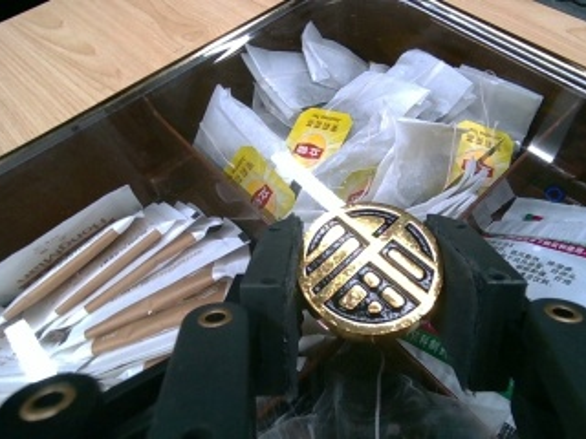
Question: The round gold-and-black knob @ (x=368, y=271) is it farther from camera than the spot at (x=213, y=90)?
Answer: no

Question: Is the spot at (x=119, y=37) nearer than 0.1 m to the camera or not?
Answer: no

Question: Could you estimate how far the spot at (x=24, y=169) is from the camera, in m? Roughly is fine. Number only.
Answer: 0.15

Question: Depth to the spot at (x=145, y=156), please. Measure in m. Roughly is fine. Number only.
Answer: 0.18

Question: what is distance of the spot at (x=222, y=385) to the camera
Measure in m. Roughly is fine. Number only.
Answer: 0.05

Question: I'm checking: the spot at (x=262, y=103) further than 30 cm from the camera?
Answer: no

